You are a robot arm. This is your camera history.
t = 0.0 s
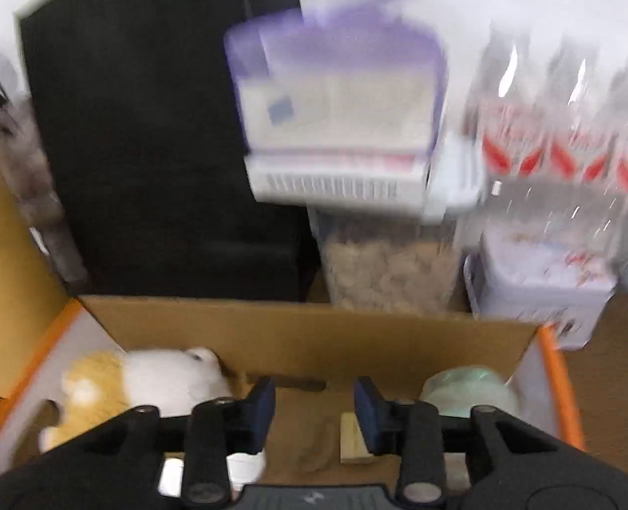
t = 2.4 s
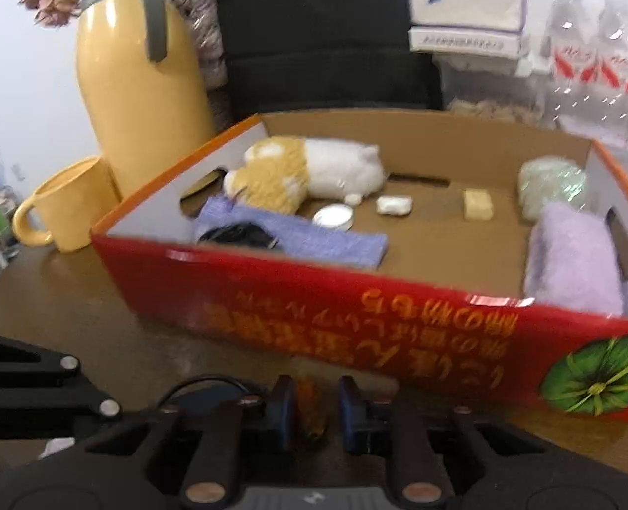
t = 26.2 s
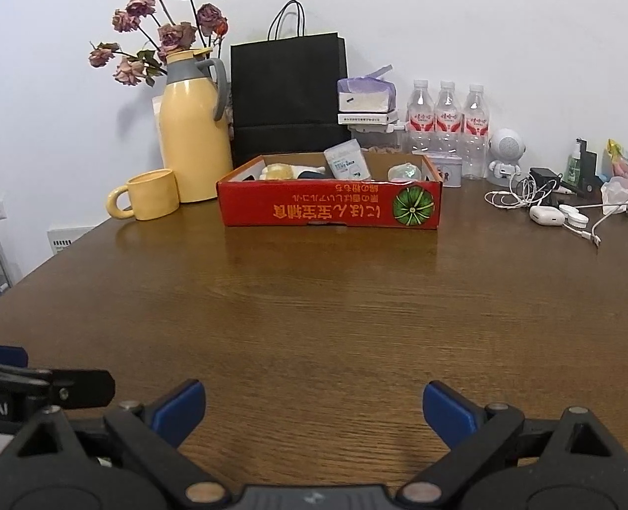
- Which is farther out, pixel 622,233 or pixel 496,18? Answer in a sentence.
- I think pixel 496,18.
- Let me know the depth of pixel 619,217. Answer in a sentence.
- It's about 555 millimetres away.
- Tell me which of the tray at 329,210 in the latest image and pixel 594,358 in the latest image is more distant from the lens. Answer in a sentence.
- That's the tray at 329,210 in the latest image.
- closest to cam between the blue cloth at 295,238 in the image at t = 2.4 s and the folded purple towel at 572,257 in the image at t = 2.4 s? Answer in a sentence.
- The folded purple towel sits closer.
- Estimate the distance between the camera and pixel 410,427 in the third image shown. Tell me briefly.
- 212 millimetres.
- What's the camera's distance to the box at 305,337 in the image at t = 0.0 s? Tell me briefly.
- Estimated at 222 millimetres.
